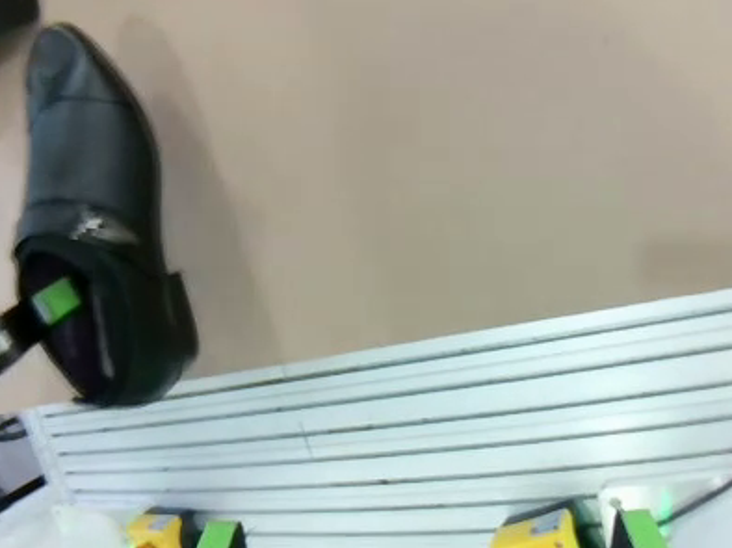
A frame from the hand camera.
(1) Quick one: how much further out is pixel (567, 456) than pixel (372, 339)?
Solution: Roughly 97 mm
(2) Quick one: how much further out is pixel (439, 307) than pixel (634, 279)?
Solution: Roughly 61 mm
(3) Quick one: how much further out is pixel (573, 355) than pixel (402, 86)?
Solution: Roughly 128 mm
